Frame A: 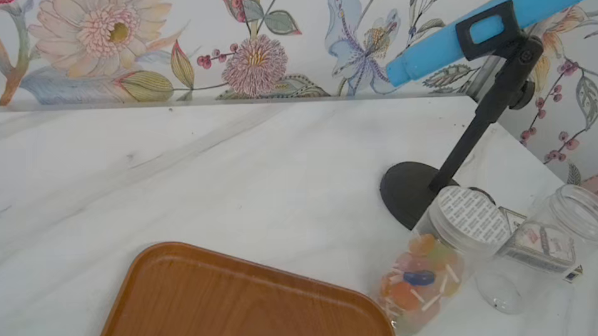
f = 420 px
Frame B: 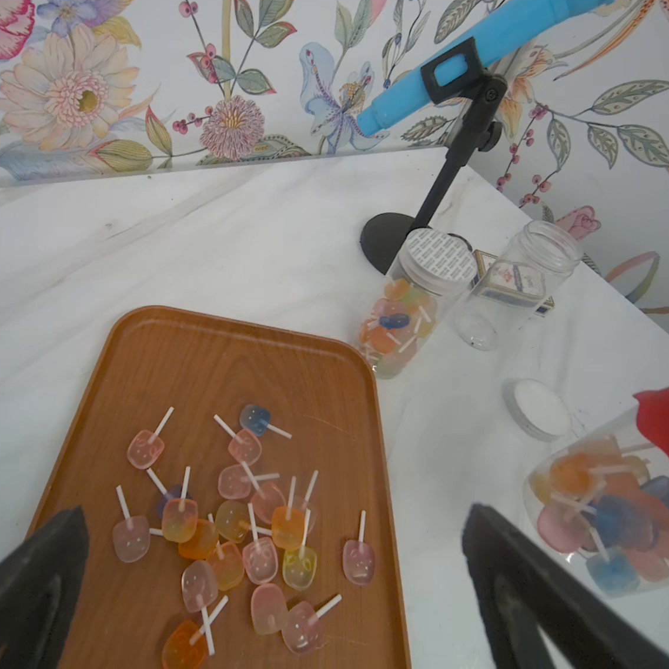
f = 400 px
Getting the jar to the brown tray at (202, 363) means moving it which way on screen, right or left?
left
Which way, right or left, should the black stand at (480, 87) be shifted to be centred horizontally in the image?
left
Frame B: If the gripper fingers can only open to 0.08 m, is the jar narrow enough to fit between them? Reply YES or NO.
YES
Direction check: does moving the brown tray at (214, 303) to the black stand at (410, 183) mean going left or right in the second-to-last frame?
right
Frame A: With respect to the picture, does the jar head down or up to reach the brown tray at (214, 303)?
down
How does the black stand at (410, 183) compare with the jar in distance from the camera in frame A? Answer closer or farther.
farther
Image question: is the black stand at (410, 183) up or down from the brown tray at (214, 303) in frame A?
up
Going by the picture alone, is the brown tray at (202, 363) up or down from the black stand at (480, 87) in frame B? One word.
down
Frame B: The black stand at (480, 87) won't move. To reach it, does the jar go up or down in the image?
up
